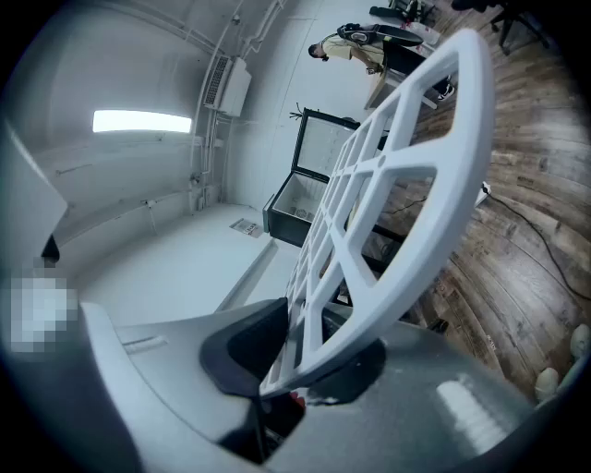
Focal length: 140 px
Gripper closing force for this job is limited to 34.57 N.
Q1. From the camera's point of view, which is nearer: the point at (230, 207) or the point at (286, 267)?
A1. point at (286, 267)

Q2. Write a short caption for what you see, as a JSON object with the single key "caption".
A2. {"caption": "A gripper holds a white lattice rack in a room with a wood-look floor, with an open dark-sided cabinet and a person in the background."}

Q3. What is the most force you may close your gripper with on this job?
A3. 34.57 N

Q4. How far back from the lens is the small dark fridge at pixel (300, 199) in centimetres? Digits only.
A4. 112

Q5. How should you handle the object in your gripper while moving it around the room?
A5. Hold it firmly by its rim and move slowly so that it doesn't twist or knock into anything.

Q6. So how far away from us is the point at (237, 128) in this picture in centimetres? Digits only.
A6. 222

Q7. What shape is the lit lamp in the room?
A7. A long, thin rectangle

Q8. Which object, the shelf at pixel (406, 186) or the point at (202, 297), has more distance to the camera?
A8. shelf at pixel (406, 186)

